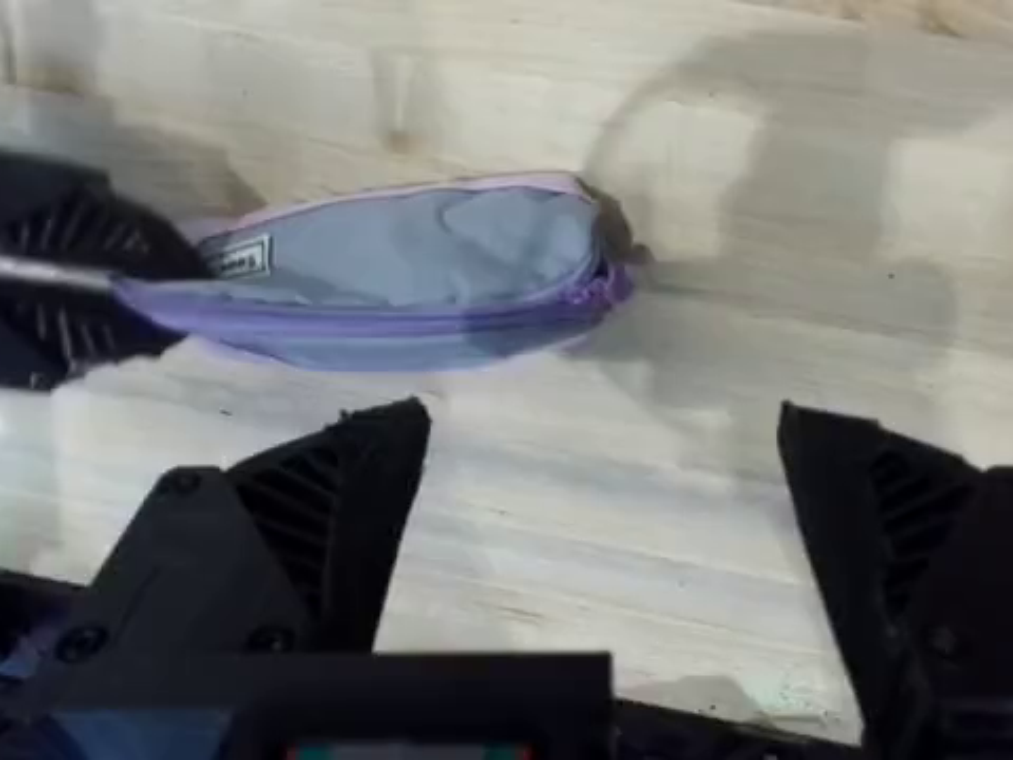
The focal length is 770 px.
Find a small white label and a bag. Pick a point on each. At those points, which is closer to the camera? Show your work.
Small white label: at (245, 260), depth ≈ 34.5 cm
Bag: at (452, 275), depth ≈ 31.2 cm
Depths: 31.2 < 34.5
Answer: bag
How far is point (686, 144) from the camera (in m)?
0.364
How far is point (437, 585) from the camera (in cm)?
44.8
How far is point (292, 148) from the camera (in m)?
0.383
